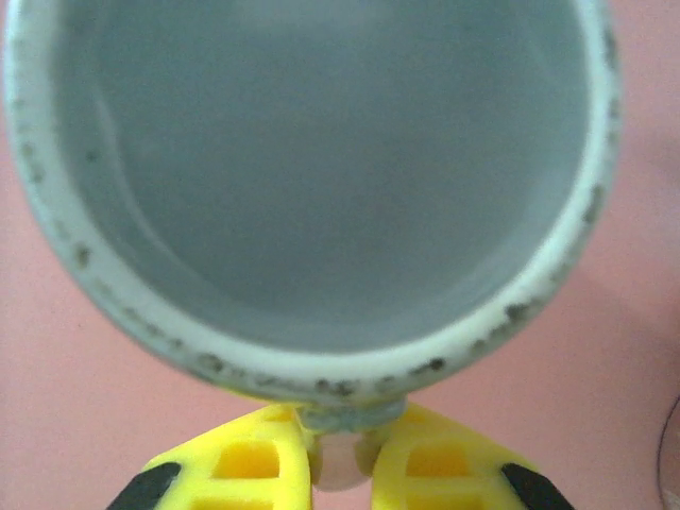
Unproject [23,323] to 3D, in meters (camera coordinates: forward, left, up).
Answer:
(0.130, 0.099, -0.020)

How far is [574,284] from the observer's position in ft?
0.48

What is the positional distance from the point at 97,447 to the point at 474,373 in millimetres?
128

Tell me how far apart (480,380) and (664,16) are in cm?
14.3

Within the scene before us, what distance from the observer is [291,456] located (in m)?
0.07

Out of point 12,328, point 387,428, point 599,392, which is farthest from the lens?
point 599,392

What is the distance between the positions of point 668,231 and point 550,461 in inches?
3.70

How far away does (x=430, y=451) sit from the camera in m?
0.07

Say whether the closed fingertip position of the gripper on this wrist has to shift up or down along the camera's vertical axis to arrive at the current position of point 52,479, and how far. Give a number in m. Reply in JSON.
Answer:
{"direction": "down", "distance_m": 0.035}

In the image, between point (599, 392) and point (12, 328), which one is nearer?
point (12, 328)

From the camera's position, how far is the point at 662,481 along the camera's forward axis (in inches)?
6.00

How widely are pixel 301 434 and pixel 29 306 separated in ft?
0.35

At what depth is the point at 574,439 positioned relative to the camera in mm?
151

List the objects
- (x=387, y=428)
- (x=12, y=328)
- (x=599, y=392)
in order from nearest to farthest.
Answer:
1. (x=387, y=428)
2. (x=12, y=328)
3. (x=599, y=392)

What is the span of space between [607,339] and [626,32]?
0.11 metres

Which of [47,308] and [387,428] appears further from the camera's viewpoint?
[47,308]

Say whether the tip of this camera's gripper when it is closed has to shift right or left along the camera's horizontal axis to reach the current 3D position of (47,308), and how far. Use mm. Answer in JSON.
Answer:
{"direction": "left", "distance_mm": 92}

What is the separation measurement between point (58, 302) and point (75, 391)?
0.03 m

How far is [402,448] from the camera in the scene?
6.8 cm

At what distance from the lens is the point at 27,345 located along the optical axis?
0.13 meters

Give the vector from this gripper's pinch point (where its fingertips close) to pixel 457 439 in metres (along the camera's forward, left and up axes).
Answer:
(-0.022, -0.019, 0.005)

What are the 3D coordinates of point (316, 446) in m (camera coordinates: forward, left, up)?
(0.068, 0.004, -0.031)

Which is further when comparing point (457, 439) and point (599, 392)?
point (599, 392)

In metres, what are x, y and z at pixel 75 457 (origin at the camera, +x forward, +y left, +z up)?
(0.133, 0.085, -0.064)

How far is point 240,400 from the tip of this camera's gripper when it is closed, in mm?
57

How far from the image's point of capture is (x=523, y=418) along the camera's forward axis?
14.8cm

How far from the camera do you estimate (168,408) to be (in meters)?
0.14
